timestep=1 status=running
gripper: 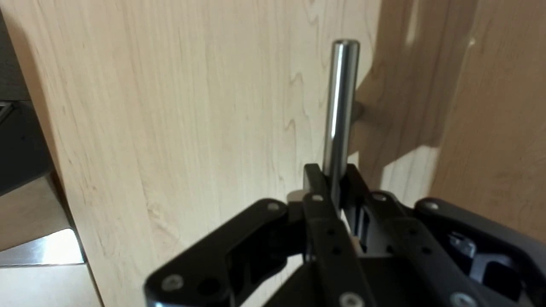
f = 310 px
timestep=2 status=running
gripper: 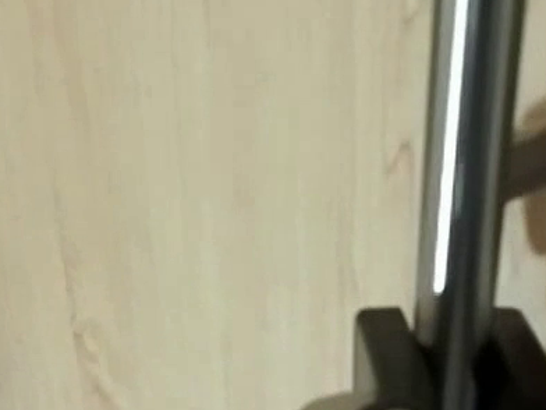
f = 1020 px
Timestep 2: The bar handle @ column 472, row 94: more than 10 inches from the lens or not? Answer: No.
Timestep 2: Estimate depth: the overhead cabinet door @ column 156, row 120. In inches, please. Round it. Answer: 17 inches or so.
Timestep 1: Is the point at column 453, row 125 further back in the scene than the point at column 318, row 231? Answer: Yes.
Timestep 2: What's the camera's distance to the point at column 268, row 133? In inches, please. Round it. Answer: It's 17 inches away.
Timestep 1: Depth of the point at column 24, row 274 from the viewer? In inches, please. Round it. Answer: Roughly 18 inches.
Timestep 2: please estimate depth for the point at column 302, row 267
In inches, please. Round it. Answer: About 18 inches from the camera.
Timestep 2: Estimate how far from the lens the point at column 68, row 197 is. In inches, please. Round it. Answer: I'd say 17 inches.
